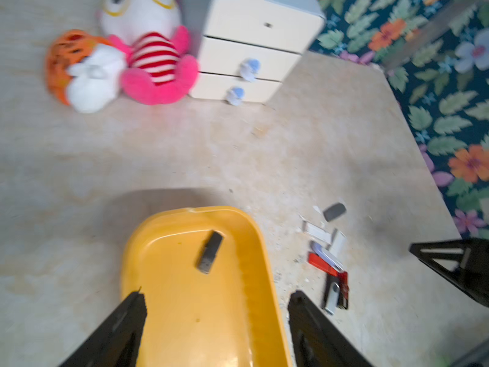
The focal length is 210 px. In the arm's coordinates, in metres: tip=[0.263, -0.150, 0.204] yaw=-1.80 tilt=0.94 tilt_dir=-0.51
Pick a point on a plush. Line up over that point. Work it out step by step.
Plush: at (143, 28)
Spot straight below the gripper: (170, 288)
Error right in the picture ≈ -0.078 m
Error up in the picture ≈ 0.326 m
Picture right, in the arm's axes = (cos(yaw), sin(yaw)) = (cos(-1.80), sin(-1.80)) = (-0.227, -0.974)
Picture up, in the arm's axes = (-sin(yaw), cos(yaw)) = (0.974, -0.227)
Move = error right * picture right + error up * picture up = -0.078 * (-0.227, -0.974) + 0.326 * (0.974, -0.227) = (0.335, 0.002) m
Target = tip + move = (0.263, -0.150) + (0.335, 0.002) = (0.598, -0.148) m
Distance to move = sqrt(0.335^2 + 0.002^2) = 0.335 m
Lined up to begin with (within 0.02 m)? 0.335 >= 0.02, so no
